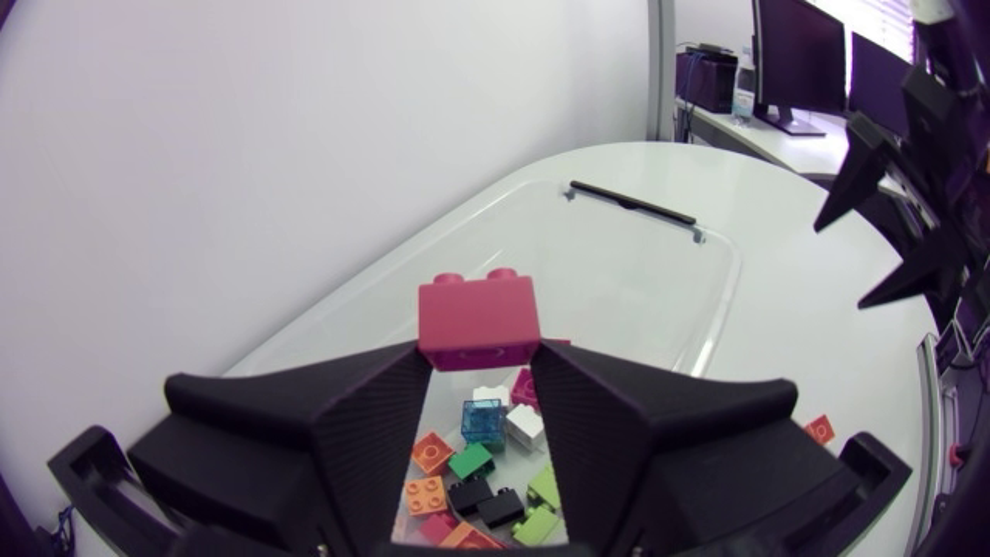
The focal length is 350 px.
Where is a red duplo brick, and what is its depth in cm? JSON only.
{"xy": [478, 316], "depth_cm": 9.7}
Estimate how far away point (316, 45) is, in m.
0.358
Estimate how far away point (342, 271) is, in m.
0.509
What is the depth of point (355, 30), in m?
0.389
